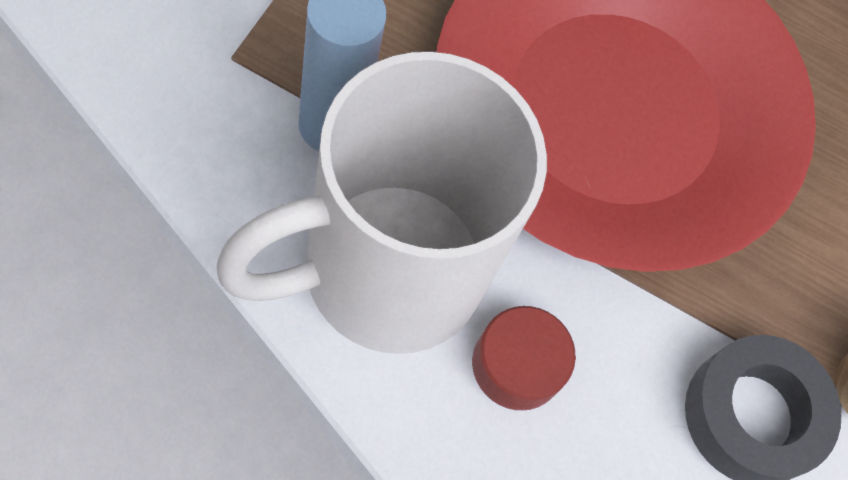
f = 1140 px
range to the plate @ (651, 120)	0.49m
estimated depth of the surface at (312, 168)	0.47m
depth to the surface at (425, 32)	0.50m
